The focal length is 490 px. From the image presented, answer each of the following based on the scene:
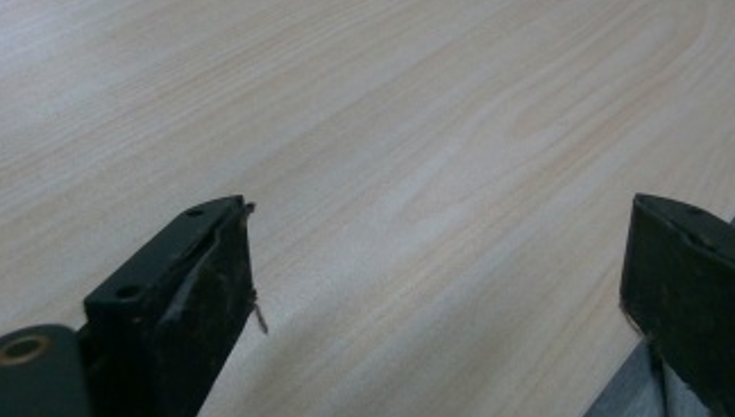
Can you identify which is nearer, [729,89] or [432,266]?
[432,266]

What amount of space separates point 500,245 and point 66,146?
0.441 feet

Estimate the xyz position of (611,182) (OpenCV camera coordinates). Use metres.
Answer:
(0.082, -0.009, 0.159)

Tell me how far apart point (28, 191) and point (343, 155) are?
0.297 feet

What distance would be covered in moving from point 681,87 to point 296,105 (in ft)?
0.499

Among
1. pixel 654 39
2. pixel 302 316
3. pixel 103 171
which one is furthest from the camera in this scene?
pixel 654 39

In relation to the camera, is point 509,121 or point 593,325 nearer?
point 593,325

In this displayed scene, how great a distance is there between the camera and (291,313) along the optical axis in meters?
0.130

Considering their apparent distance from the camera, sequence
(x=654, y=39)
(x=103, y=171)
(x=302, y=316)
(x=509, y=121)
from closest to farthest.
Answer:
(x=302, y=316), (x=103, y=171), (x=509, y=121), (x=654, y=39)

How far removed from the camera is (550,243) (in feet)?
0.478

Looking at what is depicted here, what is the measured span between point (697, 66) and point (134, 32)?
0.735ft

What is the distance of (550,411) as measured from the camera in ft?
0.396

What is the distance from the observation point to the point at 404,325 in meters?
0.130

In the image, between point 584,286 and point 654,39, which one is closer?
point 584,286

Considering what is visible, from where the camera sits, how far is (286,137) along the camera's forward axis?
0.529 ft

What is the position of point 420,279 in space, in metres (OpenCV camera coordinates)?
(0.015, 0.020, 0.137)

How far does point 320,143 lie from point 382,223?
35 millimetres

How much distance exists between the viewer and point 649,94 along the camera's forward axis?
7.22 inches

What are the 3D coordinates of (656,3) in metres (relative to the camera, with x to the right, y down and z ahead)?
(0.135, -0.096, 0.216)

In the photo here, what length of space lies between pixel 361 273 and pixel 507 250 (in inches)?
1.71

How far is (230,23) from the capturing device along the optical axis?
189 millimetres

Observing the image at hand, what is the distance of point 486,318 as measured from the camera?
132mm

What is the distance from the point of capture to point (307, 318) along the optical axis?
130 mm
